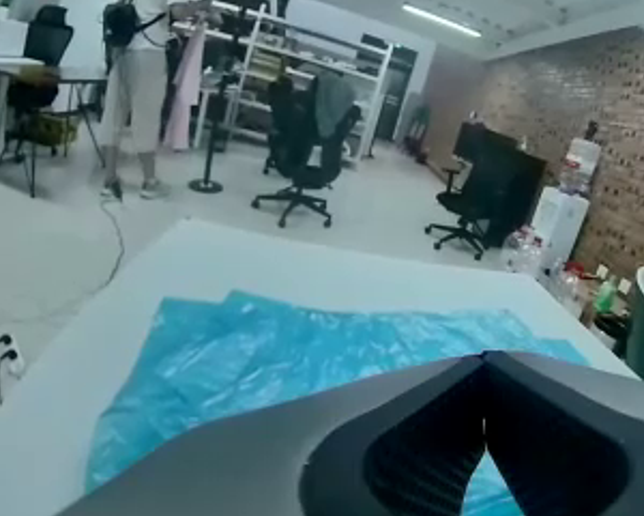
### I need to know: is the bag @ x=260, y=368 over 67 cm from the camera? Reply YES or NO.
NO

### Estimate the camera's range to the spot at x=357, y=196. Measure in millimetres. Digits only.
3452

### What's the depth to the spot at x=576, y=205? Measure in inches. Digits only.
71.0

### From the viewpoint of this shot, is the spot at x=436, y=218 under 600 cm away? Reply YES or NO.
YES

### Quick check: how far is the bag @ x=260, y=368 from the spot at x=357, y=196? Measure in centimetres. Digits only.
317.7

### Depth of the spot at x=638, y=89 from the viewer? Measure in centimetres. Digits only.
131.0

